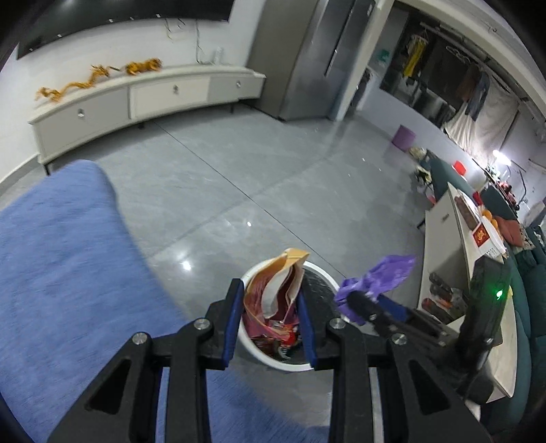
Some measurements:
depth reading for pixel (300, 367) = 31.8 centimeters
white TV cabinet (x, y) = (136, 99)
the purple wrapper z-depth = 19.7 centimeters
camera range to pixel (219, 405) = 11.2 centimeters
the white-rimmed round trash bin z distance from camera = 32.0 centimeters
